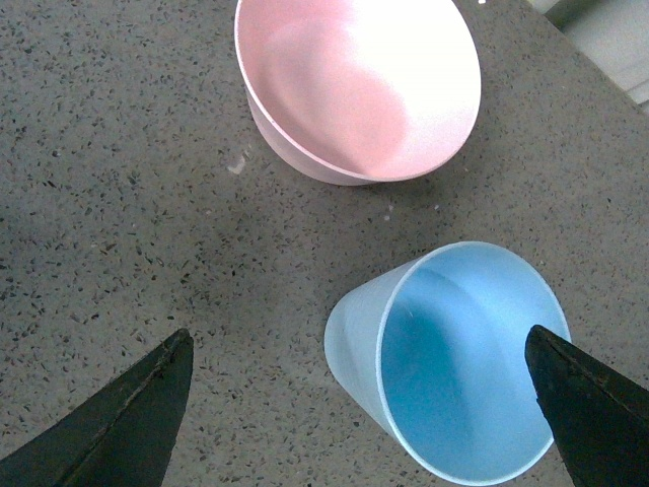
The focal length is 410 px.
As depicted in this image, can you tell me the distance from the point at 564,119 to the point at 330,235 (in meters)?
0.205

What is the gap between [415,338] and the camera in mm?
197

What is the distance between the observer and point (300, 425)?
0.618 feet

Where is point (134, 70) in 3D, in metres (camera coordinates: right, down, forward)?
(-0.091, -0.085, 0.192)

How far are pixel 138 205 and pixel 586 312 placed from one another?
0.274m

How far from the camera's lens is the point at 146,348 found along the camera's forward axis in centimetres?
17.2

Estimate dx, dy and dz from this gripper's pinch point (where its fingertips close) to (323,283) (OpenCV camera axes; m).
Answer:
(-0.008, -0.005, 0.104)

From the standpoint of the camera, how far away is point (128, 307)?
17.3 cm

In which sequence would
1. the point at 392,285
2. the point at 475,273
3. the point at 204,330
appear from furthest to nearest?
the point at 204,330
the point at 475,273
the point at 392,285

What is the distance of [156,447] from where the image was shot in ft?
0.267

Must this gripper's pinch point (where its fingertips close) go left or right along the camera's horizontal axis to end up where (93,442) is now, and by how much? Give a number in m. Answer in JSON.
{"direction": "left", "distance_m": 0.044}

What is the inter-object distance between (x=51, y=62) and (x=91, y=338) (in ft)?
0.409

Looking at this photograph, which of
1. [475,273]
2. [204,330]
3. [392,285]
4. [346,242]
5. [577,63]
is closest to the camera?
[392,285]

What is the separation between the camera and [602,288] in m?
0.270

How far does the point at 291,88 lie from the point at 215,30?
0.050 meters

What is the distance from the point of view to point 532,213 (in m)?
0.260

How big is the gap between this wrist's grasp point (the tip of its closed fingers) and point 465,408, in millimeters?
84

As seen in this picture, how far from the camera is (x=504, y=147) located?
10.29 inches

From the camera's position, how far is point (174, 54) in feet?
0.655

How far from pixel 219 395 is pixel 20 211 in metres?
0.114

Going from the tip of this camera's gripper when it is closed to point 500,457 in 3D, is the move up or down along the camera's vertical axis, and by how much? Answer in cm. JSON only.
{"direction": "down", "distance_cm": 4.7}

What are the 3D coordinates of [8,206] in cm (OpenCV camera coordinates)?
(-13.0, -1.7, 16.5)

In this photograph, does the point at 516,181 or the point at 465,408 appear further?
the point at 516,181

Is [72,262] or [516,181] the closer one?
[72,262]

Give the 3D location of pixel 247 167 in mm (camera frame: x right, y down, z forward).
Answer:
(-38, -40, 202)

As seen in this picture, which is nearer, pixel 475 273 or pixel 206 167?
pixel 475 273

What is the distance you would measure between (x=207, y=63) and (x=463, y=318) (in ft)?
0.576
